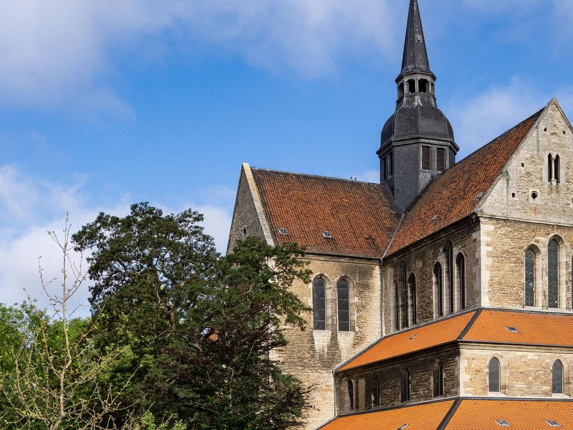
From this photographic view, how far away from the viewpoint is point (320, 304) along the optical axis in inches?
1557

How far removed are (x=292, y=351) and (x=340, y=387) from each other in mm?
2923

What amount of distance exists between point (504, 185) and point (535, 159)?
2.01 meters

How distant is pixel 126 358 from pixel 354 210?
1411 centimetres

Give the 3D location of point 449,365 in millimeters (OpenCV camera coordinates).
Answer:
(6189, 5707, 30142)

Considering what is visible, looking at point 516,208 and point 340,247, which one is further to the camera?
point 340,247

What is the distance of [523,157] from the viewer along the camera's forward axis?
34.2m

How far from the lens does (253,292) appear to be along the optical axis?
33.0 meters

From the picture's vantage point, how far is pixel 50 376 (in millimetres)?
24340

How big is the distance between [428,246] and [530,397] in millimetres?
9059

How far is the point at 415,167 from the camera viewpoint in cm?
4391

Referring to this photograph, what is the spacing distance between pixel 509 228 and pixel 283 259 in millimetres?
9930

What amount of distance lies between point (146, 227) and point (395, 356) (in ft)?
42.2

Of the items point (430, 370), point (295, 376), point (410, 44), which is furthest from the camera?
point (410, 44)

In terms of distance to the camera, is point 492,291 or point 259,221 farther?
point 259,221

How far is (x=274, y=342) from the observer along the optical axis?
29928 mm

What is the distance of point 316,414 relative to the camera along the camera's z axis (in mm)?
37834

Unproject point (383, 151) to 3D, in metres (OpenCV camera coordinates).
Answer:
(5.57, -3.63, 46.26)

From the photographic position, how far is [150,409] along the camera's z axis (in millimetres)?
31718

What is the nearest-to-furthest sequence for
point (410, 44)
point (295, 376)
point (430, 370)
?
1. point (430, 370)
2. point (295, 376)
3. point (410, 44)

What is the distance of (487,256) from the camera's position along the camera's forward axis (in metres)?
32.9

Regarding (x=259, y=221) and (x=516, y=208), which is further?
(x=259, y=221)

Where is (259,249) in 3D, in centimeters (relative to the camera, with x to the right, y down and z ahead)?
(-117, 150, 3553)
